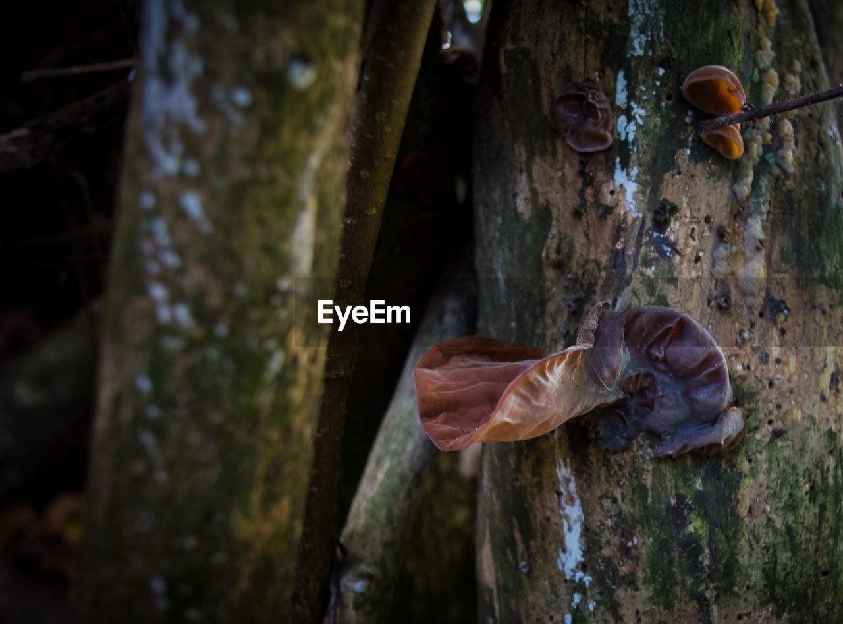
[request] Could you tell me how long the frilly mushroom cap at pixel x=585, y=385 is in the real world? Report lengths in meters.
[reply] 0.088
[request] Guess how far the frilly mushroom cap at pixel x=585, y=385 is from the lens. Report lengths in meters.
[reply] 0.202
